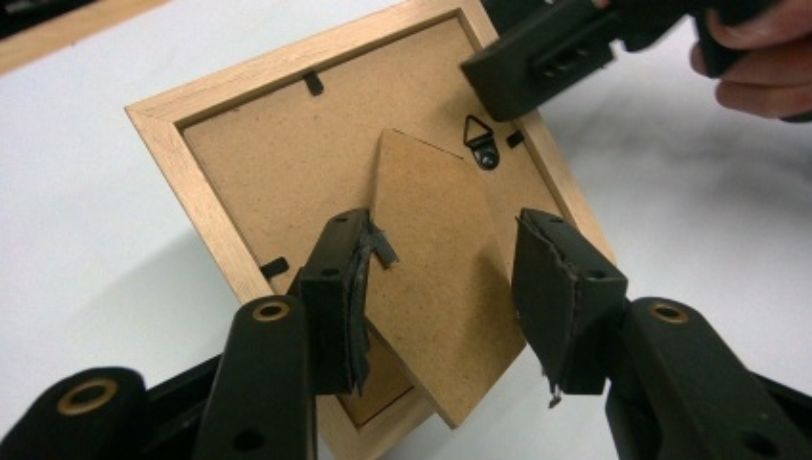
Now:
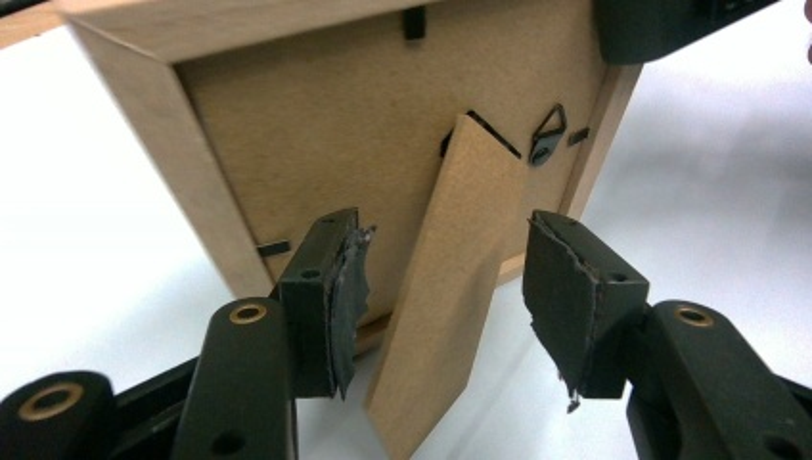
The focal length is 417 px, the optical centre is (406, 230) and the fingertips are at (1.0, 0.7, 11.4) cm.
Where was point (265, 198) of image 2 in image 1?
[255, 220]
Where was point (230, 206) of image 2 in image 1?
[230, 227]
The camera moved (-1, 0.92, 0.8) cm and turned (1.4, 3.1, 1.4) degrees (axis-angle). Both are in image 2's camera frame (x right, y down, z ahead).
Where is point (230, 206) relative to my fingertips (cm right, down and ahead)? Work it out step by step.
Same point in image 1: (230, 227)
Lens distortion: small
With the camera's turn undone = (230, 227) rotated by (-1.4, -3.1, -1.4) degrees = (203, 242)
Disparity in y = 242 - 206 = 36 px
Pixels from centre = 242 - 230 = 12 px
Depth = (focal length * move down - pixels from centre * move ahead) / disparity = (417 * 0.92 - 12 * 0.8) / 36 = (383.64 - 9.6) / 36 = 374.04 / 36 = 10.4 cm
Right of the camera = (x - centre x) * depth / focal length = (230 - 406) * 10.4 / 417 = -4.4 cm
Down from the camera = (y - centre y) * depth / focal length = (206 - 230) * 10.4 / 417 = -0.6 cm
From the fingertips = (right, down, depth) - fingertips = (-4.4, -0.6, 10.4) - (1.0, 0.7, 11.4) = (-5.4, -1.3, -1.0) cm
Between the fingers? no
